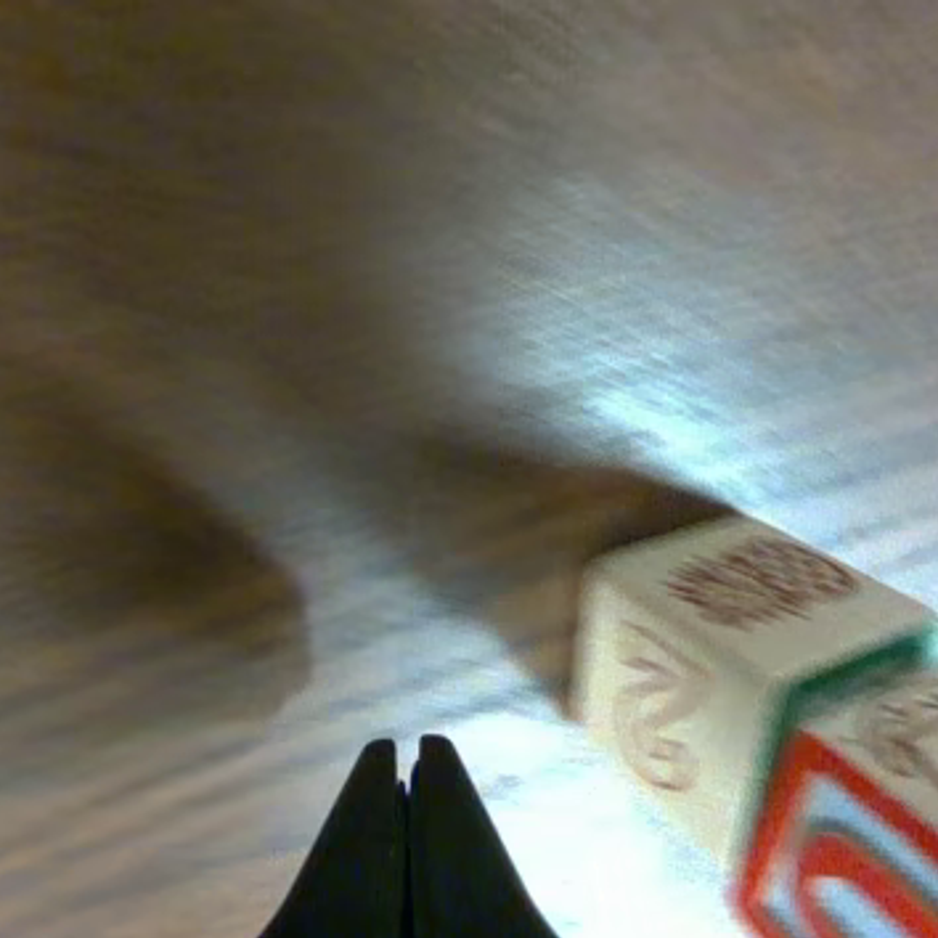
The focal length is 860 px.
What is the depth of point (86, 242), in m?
0.08
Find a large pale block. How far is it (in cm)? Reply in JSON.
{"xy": [740, 631], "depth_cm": 10.1}
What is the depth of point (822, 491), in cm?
13.4
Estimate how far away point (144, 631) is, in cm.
9.2
